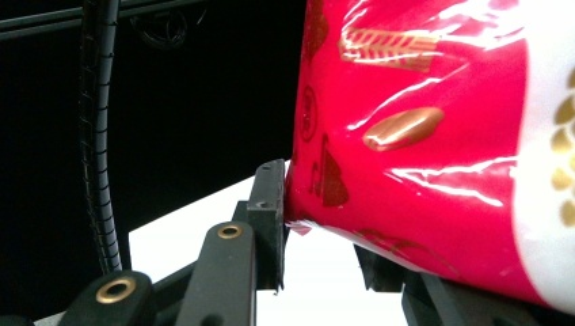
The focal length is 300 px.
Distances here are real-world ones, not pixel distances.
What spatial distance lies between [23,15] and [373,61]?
79.6 centimetres

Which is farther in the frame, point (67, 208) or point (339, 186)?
point (67, 208)

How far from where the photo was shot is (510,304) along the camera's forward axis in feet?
0.177

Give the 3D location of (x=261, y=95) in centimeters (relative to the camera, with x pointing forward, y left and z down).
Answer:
(89.4, 7.9, -20.3)

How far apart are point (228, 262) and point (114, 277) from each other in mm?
22

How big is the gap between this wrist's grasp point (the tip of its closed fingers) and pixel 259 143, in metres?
0.841

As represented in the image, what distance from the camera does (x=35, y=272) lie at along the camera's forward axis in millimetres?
774

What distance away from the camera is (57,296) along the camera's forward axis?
83.2 cm

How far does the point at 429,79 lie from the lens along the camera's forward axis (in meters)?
0.068

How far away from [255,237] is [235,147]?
84.5 centimetres

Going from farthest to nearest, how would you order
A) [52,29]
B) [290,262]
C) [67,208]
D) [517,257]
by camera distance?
[67,208]
[52,29]
[290,262]
[517,257]

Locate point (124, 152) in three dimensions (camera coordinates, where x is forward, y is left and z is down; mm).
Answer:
(758, 421, -26)

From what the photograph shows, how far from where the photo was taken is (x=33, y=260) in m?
0.760

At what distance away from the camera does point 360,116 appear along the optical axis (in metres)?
0.076

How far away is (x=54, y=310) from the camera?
857mm

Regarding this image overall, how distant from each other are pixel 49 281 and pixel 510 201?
3.516 ft

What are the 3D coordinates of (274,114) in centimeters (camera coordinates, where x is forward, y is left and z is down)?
(93.6, 4.0, -15.2)

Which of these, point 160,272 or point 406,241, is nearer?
point 406,241

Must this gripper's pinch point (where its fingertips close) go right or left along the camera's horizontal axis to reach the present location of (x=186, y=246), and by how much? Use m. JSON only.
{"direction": "left", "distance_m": 0.121}

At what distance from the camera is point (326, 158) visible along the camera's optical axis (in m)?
0.081

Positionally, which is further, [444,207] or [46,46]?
[46,46]

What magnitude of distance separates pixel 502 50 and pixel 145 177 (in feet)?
2.831

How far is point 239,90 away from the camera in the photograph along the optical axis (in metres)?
0.855

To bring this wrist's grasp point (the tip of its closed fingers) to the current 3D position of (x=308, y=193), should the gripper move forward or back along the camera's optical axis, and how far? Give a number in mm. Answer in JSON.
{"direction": "back", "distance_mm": 38}

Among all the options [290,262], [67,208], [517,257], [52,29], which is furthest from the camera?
[67,208]

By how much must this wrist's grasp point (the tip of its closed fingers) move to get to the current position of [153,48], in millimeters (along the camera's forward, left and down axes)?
(603, 334, -286)

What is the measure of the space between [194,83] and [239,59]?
0.144 metres
